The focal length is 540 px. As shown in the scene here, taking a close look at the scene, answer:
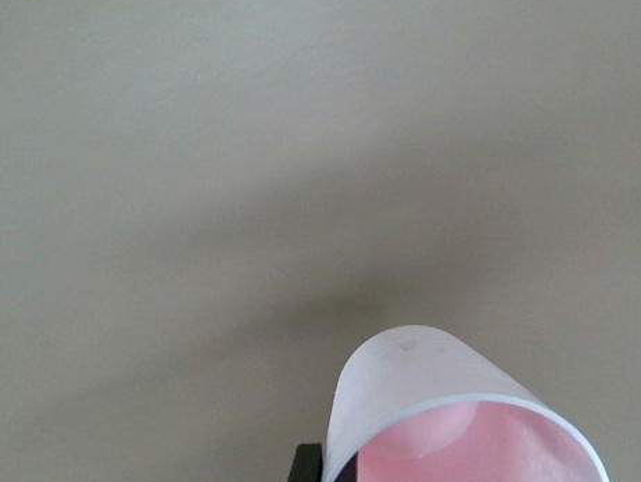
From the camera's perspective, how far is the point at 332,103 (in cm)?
33.4

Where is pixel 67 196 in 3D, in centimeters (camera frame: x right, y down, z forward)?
(-15.6, -2.7, 34.6)

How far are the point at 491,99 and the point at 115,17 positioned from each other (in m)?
0.227

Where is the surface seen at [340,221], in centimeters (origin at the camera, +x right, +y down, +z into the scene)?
(1.4, -1.2, 35.4)

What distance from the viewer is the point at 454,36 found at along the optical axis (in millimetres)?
326

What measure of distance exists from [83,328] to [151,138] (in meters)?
0.137

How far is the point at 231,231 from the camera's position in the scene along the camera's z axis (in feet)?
1.160

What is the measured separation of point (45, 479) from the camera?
0.399m

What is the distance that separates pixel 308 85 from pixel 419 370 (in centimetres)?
21.9

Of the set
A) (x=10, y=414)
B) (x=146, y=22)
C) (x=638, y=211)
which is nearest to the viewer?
(x=146, y=22)

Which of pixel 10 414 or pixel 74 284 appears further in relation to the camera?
pixel 10 414

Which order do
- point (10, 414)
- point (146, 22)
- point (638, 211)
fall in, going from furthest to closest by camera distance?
point (10, 414) → point (638, 211) → point (146, 22)

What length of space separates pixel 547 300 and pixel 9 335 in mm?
370

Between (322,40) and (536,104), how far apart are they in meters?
0.139

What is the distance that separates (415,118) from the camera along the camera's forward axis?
1.107 feet

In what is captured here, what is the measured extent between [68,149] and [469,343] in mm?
292

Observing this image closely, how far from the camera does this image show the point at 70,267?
357 mm

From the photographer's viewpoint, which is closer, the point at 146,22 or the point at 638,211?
the point at 146,22

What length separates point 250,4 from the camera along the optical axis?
1.048 ft

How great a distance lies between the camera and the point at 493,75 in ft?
1.089

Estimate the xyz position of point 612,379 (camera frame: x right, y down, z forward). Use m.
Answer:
(0.224, 0.106, 0.390)

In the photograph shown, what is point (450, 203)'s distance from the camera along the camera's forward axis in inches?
13.86

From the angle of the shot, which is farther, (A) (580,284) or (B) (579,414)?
(B) (579,414)
